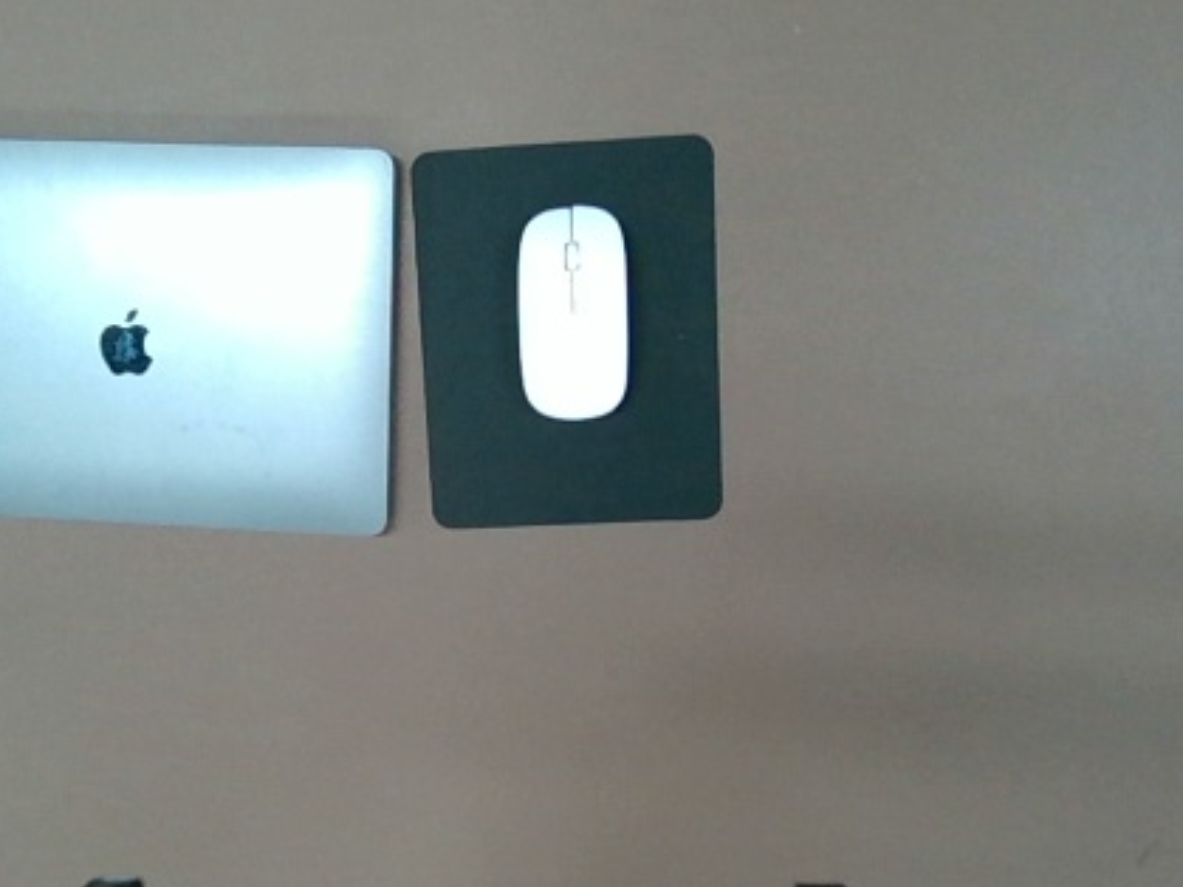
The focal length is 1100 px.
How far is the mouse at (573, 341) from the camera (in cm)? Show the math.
Real span ≈ 11.3 cm
Endpoints: (573, 207), (573, 419)
Span in pixels = 419 − 207 = 212 px
Depth = focal length × real span / span in pixels = 1100 × 11.3 / 212 = 58.6 cm
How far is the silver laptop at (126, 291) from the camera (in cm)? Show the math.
Real span ≈ 21.1 cm
Endpoints: (120, 521), (130, 145)
Span in pixels = √((130 − 120)² + (521 − 145)²) = 376 px
Depth = focal length × real span / span in pixels = 1100 × 21.1 / 376 = 61.7 cm
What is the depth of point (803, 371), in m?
0.604
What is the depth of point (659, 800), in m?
0.649
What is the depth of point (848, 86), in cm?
57.8
